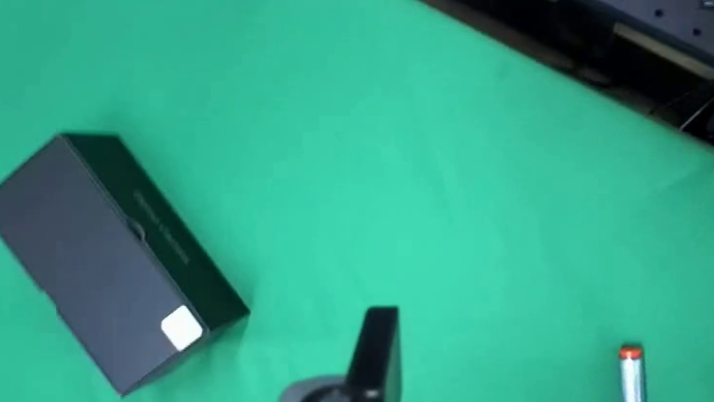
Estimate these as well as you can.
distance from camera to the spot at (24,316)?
Roughly 72 cm from the viewpoint.
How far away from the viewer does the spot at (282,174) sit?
That's 63 cm.
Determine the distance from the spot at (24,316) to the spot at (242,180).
Roughly 26 cm.
